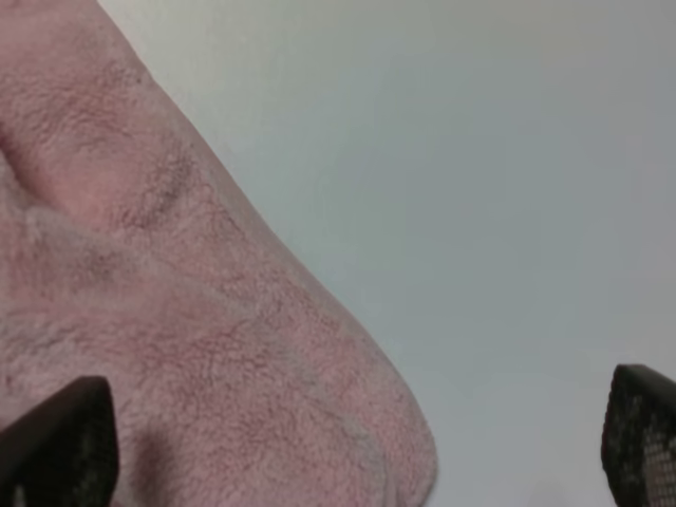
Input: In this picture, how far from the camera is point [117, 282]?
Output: Approx. 6.8 in.
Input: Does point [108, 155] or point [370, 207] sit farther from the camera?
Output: Point [370, 207].
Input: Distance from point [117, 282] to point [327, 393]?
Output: Approx. 2.9 in.
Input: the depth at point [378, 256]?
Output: Approx. 9.1 in.
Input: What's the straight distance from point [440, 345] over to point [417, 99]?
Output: Approx. 3.6 in.
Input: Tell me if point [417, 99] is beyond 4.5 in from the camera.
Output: Yes.
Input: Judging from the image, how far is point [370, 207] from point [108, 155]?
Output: Approx. 3.5 in.
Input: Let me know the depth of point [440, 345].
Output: Approx. 9.2 in.
